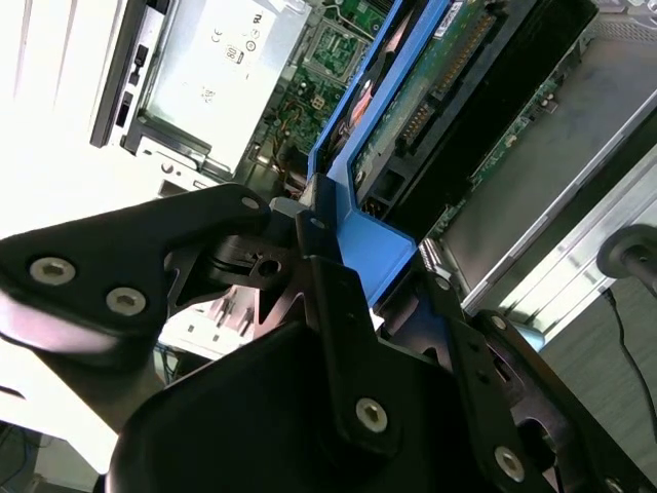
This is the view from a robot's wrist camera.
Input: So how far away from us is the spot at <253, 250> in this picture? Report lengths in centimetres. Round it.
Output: 11 centimetres.
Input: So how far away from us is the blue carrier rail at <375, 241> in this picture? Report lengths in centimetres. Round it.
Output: 13 centimetres.
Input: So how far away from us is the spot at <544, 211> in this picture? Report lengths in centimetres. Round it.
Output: 33 centimetres.
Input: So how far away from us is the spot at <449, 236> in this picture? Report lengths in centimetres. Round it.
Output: 49 centimetres.
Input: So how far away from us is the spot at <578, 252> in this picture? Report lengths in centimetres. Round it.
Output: 54 centimetres.
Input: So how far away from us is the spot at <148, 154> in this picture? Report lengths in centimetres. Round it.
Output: 30 centimetres.
